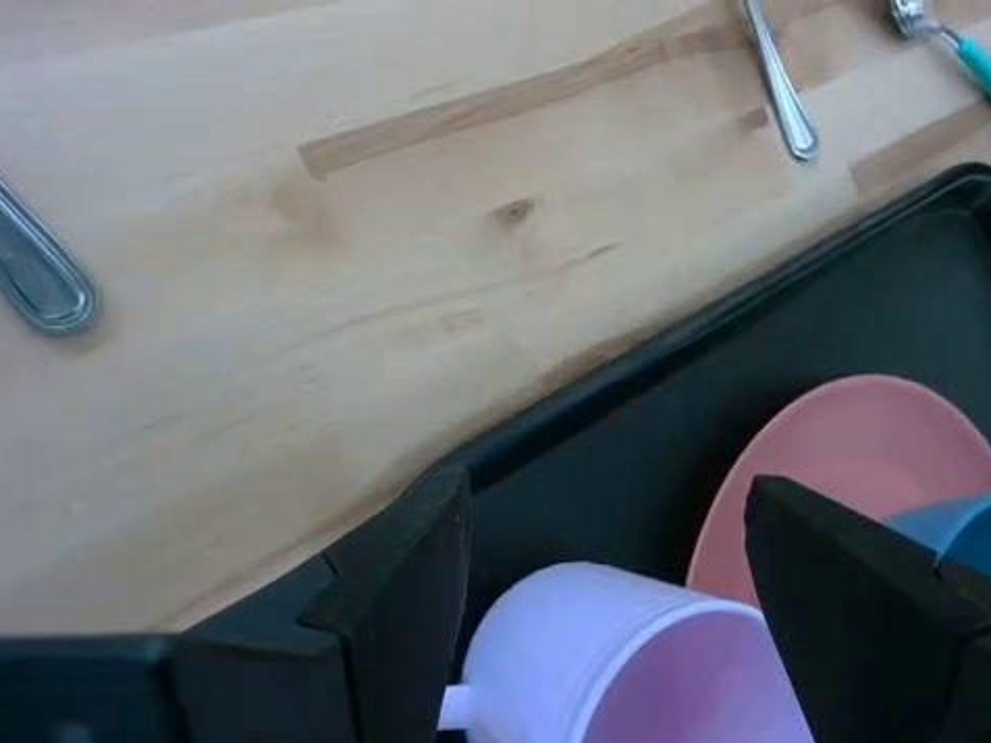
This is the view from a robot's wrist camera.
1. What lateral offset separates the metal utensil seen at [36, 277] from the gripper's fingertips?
Estimate: 6.2 inches left.
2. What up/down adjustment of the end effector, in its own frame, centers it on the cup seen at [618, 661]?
Move the gripper 2.4 inches down.
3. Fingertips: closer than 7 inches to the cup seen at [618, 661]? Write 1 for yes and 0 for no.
1
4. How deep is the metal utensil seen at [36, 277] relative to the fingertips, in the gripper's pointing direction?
Around 3.7 inches forward.
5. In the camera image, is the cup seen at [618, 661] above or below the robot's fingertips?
The cup seen at [618, 661] appears below the robot's fingertips in the camera image.
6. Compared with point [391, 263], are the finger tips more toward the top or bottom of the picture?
The finger tips are nearer the bottom of the picture than point [391, 263].
